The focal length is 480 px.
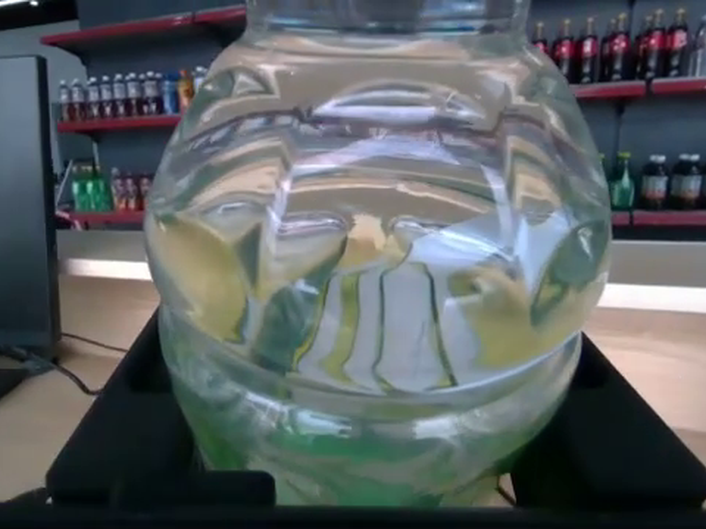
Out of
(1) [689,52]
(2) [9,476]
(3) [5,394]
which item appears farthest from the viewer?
(1) [689,52]

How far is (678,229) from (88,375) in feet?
5.68

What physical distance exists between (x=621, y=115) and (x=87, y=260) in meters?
1.79

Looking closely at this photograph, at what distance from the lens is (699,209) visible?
1575 millimetres

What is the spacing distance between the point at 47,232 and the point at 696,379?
637 mm

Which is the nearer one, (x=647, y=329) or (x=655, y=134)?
(x=647, y=329)

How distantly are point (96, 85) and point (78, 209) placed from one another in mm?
502

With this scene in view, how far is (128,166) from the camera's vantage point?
6.369 feet

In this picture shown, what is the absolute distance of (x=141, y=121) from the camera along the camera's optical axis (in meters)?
1.80

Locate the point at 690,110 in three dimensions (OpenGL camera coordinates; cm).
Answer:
(109.4, 50.3, -166.5)

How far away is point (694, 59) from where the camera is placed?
1.59 meters

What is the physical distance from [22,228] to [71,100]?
1.67 meters

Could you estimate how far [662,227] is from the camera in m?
1.64

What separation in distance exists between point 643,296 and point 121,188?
1.96 meters

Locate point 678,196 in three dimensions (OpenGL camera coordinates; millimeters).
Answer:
(1021, 216, -1608)

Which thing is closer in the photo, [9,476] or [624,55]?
[9,476]

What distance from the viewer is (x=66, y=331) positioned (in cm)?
61.8

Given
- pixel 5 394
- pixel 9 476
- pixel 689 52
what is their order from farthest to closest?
pixel 689 52, pixel 5 394, pixel 9 476

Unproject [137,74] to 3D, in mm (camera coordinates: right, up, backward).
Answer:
(-859, 756, -1840)

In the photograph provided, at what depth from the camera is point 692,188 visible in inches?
61.68

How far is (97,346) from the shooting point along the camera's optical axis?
61.0cm

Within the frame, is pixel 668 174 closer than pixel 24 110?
No

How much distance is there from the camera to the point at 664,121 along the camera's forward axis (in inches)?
66.64
